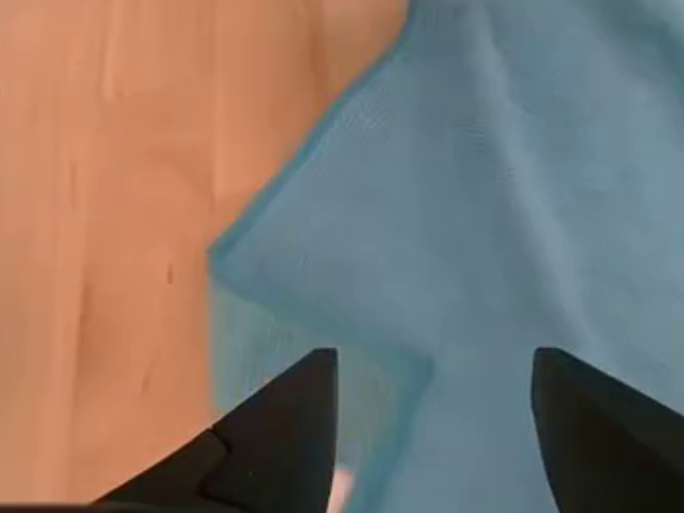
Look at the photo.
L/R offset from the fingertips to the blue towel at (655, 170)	right 0.08 meters
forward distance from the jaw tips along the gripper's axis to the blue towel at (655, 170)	0.12 meters
